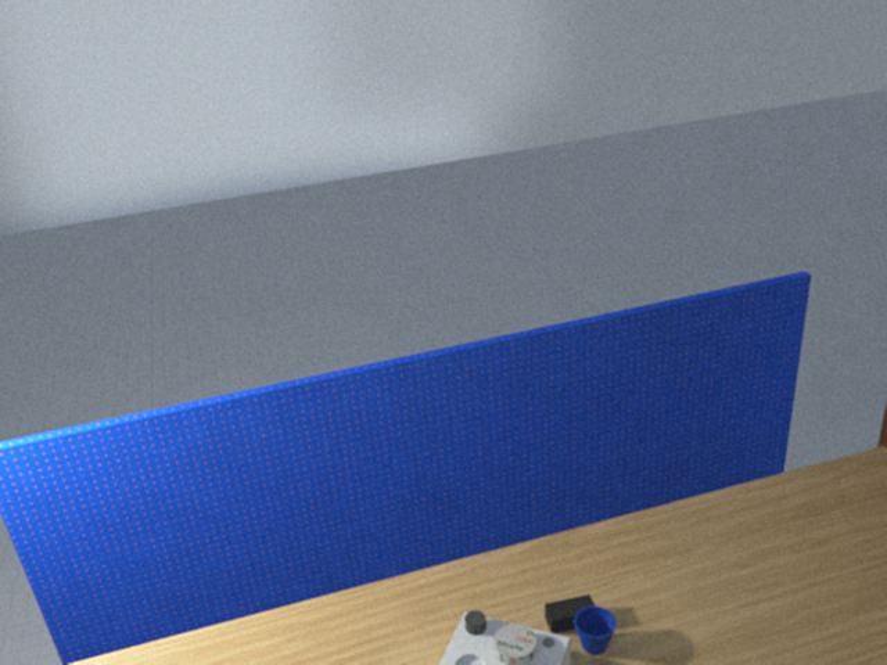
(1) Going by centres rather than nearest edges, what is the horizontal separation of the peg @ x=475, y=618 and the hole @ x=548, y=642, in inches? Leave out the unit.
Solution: 4
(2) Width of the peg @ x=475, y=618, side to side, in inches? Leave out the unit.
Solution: 1
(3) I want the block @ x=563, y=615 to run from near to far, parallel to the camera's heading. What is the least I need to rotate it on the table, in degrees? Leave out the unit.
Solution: 81
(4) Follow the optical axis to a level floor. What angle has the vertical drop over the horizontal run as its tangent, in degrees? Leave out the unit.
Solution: 29
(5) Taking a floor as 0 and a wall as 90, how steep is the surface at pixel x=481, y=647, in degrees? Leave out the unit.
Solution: 1
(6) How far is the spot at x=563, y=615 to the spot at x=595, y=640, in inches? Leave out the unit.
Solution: 3
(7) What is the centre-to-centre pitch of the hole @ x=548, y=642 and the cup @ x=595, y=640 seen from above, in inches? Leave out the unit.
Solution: 3
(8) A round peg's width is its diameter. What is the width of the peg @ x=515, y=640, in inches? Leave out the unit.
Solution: 2
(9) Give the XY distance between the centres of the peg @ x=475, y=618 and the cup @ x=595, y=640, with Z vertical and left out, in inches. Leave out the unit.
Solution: 6
